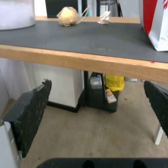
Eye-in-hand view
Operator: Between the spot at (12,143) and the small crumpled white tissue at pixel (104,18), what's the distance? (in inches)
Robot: 21.1 in
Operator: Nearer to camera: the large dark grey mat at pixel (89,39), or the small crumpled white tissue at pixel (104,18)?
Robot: the large dark grey mat
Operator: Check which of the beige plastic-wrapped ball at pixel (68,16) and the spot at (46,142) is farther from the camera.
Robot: the spot at (46,142)
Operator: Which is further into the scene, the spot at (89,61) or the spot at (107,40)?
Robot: the spot at (107,40)
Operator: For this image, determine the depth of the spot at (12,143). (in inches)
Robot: 2.7 in
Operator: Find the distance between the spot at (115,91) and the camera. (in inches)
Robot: 54.6 in
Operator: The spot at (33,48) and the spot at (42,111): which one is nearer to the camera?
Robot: the spot at (42,111)
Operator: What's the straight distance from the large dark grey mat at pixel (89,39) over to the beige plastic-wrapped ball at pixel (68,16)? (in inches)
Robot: 8.8 in
